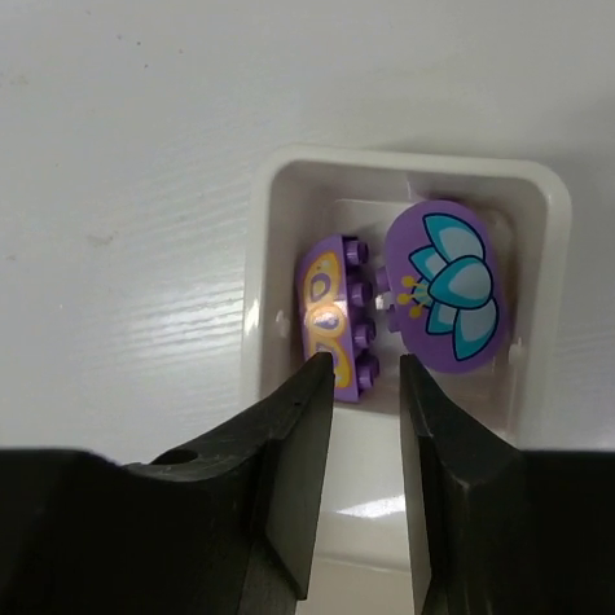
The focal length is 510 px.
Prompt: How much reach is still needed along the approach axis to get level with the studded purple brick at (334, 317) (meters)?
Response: 0.032

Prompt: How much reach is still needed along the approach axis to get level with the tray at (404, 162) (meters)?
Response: 0.050

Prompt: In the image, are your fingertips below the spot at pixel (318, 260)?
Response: yes

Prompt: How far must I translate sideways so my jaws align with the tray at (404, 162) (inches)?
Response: right: 0.5

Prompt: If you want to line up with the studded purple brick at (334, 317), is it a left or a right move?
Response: left

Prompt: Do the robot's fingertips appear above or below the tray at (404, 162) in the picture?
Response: below

